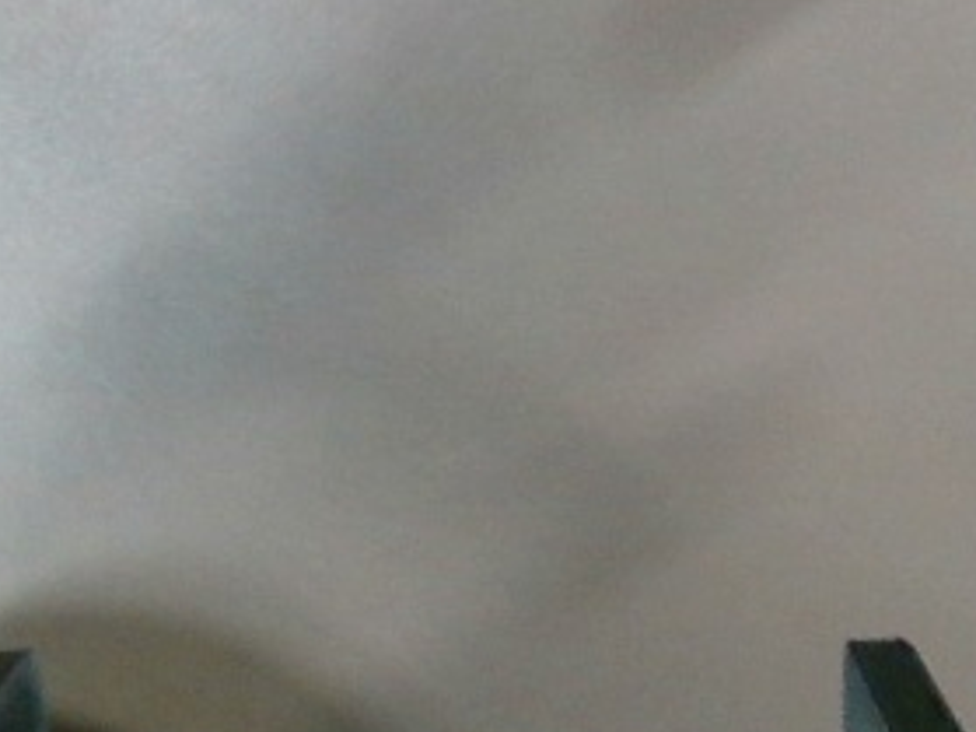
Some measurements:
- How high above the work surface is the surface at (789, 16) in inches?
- 0.0in
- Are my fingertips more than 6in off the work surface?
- no
